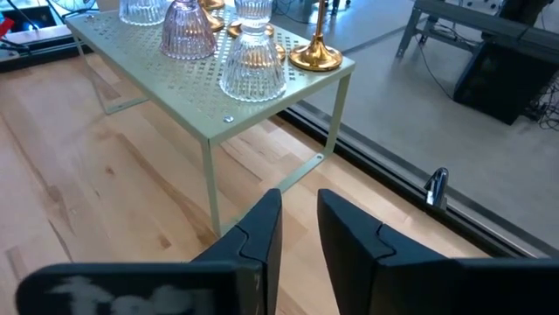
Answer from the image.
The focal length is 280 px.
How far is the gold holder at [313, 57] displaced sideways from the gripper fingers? Right 1.2 inches.
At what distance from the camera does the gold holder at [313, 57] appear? Around 13.1 inches.
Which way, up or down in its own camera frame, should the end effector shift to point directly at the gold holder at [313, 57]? Up.
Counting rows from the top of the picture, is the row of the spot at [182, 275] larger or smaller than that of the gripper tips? Larger.
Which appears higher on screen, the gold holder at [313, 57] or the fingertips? The gold holder at [313, 57].
